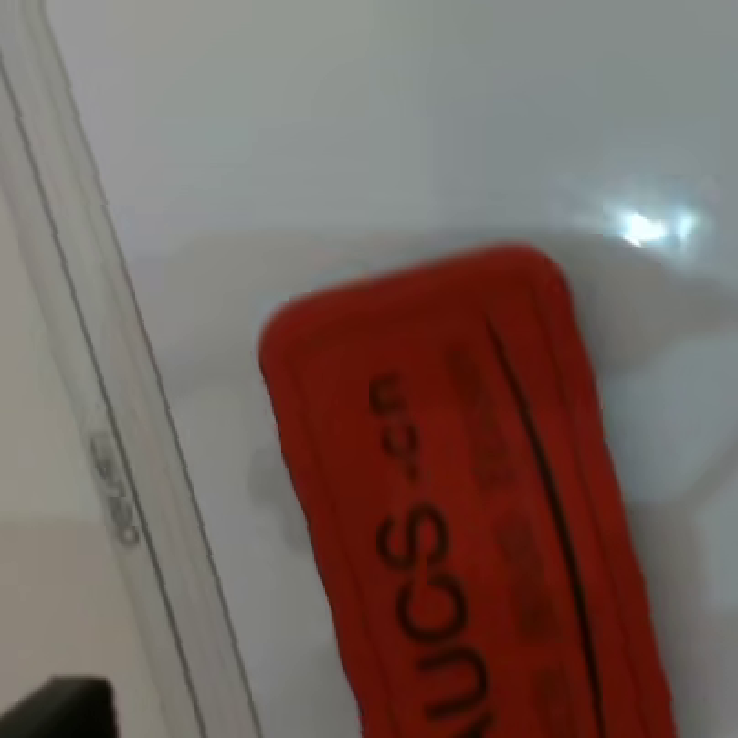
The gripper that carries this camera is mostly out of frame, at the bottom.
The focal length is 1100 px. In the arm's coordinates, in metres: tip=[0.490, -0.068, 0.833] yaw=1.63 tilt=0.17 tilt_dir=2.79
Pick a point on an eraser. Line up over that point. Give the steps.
Eraser: pixel (470, 569)
Spot straight below the gripper: (478, 516)
Offset right in the image ≈ -0.002 m
Offset up in the image ≈ -0.010 m
Image right, in the arm's axes = (cos(yaw), sin(yaw)) = (cos(1.63), sin(1.63)) = (-0.059, 0.998)
Image up, in the arm's axes = (-sin(yaw), cos(yaw)) = (-0.998, -0.059)
Move = offset right × image right + offset up × image up = -0.002 × (-0.059, 0.998) + (-0.010) × (-0.998, -0.059) = (0.010, -0.001) m
New position = tip + move = (0.490, -0.068) + (0.010, -0.001) = (0.500, -0.069) m
Length of the move = √(0.010² + (-0.001)²) = 0.010 m
Lined up before the move (within 0.02 m)? 0.010 < 0.02, so yes
